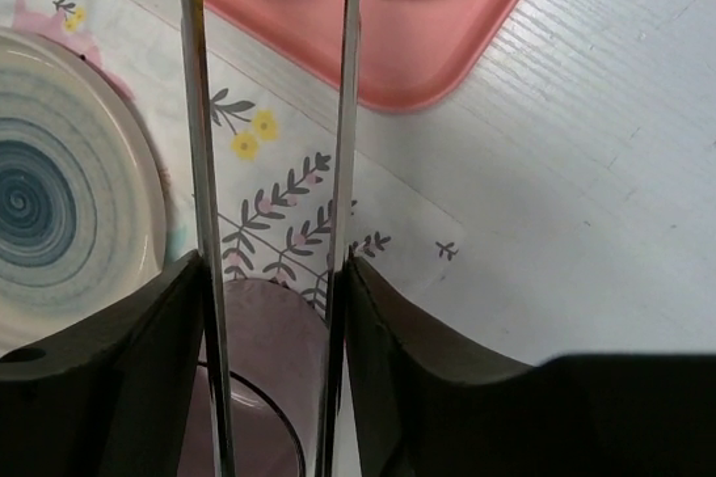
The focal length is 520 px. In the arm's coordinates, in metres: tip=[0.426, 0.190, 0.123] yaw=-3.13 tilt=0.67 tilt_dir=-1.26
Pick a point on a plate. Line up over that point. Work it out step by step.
Plate: pixel (21, 206)
Where the gripper would land: (333, 190)
Error right in the picture ≈ -0.176 m
Error up in the picture ≈ -0.019 m
Picture right, in the arm's axes = (cos(yaw), sin(yaw)) = (cos(-3.13), sin(-3.13)) = (-1.000, -0.012)
Picture up, in the arm's axes = (-sin(yaw), cos(yaw)) = (0.012, -1.000)
Move = error right × picture right + error up × picture up = -0.176 × (-1.000, -0.012) + (-0.019) × (0.012, -1.000) = (0.176, 0.021) m
Goal = tip + move = (0.426, 0.190) + (0.176, 0.021) = (0.602, 0.211) m
Length of the move = √(0.176² + 0.021²) = 0.177 m
Lined up before moving (within 0.02 m)? 0.177 ≥ 0.02, so no
